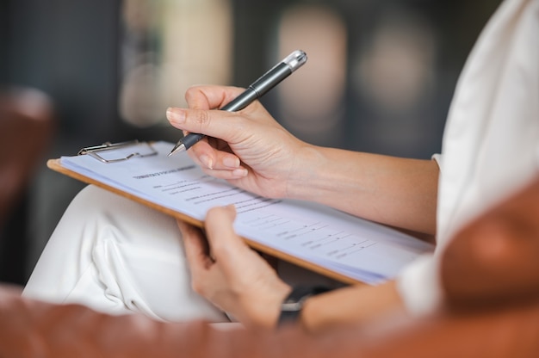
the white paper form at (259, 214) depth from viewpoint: 859 millimetres
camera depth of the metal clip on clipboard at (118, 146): 928 millimetres
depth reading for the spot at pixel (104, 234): 865 millimetres
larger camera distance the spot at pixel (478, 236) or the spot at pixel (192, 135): the spot at pixel (192, 135)
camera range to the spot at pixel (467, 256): 540 millimetres
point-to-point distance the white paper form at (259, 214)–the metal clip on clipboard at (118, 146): 158 millimetres
